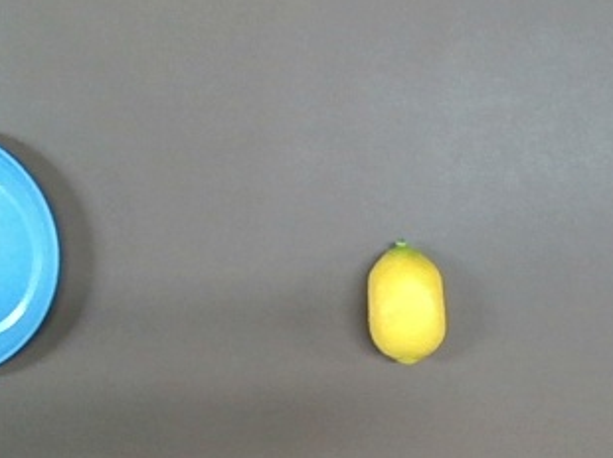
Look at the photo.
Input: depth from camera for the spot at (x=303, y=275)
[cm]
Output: 61.4 centimeters.
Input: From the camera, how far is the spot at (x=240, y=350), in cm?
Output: 62.2 centimeters.
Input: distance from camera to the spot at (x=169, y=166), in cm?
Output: 62.6 centimeters.
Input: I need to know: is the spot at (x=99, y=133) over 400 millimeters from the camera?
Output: Yes.
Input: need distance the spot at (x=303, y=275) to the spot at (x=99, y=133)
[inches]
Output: 7.6 inches.
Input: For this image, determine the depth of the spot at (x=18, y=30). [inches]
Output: 25.1 inches.
